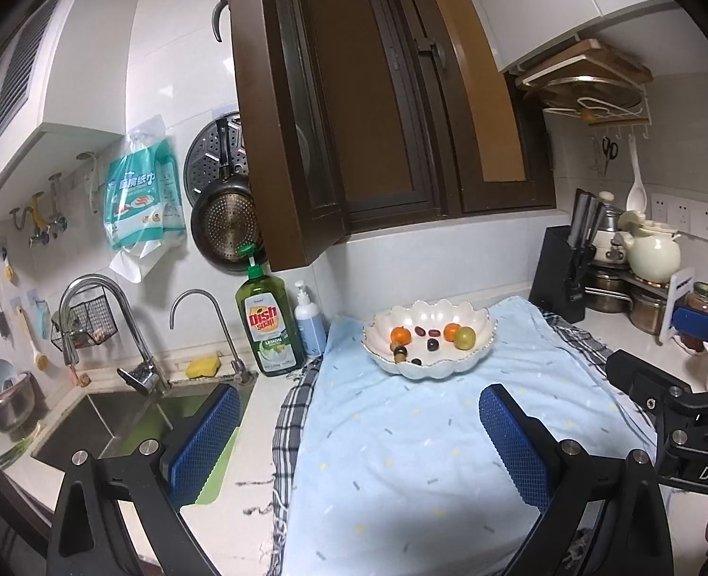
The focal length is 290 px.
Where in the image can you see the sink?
(103, 426)

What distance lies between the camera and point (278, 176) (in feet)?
1.174

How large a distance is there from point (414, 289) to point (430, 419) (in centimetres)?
36.6

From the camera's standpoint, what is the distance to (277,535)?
249 mm

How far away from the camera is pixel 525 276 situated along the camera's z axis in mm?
730

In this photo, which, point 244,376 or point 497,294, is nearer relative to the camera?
point 244,376

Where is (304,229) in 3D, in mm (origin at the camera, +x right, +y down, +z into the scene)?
(-69, -82, 396)

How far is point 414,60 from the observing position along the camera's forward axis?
2.015 feet

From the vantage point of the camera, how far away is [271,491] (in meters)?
0.321

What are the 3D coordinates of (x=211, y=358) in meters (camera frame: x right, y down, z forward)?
(-0.386, 0.188, 0.705)

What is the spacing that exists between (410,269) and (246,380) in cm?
48.0

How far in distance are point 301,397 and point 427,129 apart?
0.736 metres

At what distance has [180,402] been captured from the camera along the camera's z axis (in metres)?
0.627

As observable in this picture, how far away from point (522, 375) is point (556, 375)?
0.068 meters

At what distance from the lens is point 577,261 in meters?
0.501

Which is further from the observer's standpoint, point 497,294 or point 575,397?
point 497,294

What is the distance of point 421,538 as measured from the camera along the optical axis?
222 mm

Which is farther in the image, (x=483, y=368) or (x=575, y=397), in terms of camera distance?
(x=483, y=368)
